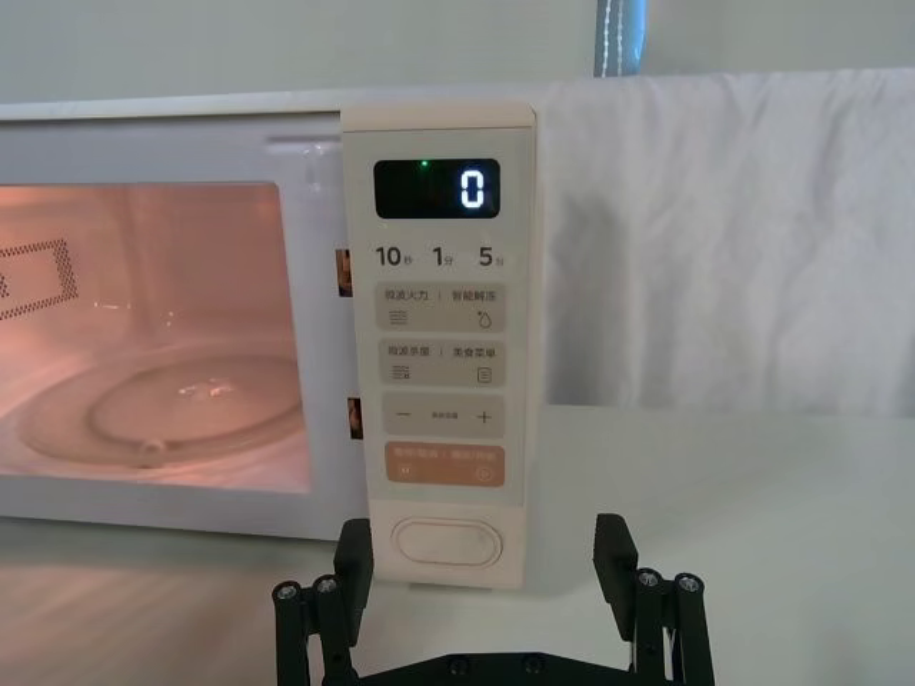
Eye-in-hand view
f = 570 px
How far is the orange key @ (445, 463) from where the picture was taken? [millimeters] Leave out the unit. 280
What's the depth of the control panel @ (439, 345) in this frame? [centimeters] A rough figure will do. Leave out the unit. 26
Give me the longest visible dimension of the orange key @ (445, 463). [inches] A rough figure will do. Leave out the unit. 2
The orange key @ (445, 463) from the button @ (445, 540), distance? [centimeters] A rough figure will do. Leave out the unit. 5
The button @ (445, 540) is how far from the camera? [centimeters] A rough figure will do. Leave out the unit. 30
